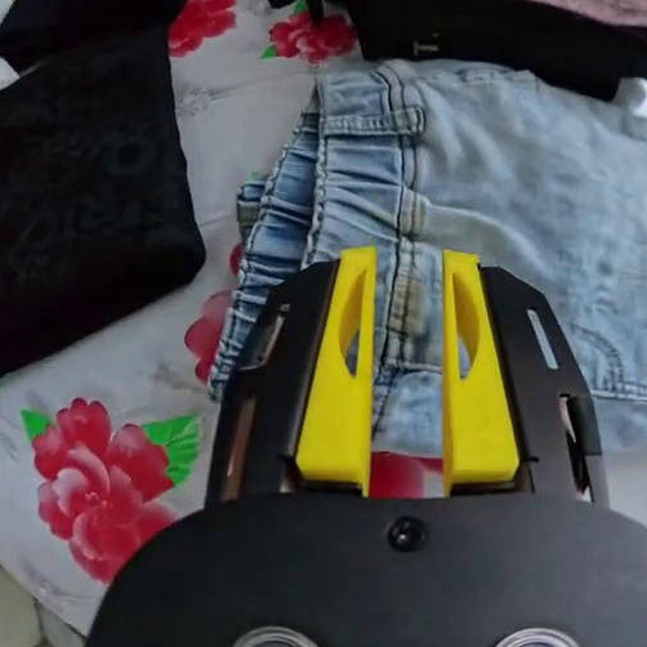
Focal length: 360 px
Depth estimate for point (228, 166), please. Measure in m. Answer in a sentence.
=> The camera is separated from point (228, 166) by 0.253 m.
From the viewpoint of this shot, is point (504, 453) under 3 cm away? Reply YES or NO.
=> NO.
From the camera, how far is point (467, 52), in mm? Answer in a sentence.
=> Point (467, 52) lies at roughly 220 mm from the camera.
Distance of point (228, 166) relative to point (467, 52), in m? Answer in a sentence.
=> Point (467, 52) and point (228, 166) sit about 0.212 m from each other.
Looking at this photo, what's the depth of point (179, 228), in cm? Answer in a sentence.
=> Along the camera's viewing axis, point (179, 228) is 21.1 cm out.
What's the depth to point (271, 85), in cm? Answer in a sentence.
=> The depth of point (271, 85) is 26.2 cm.
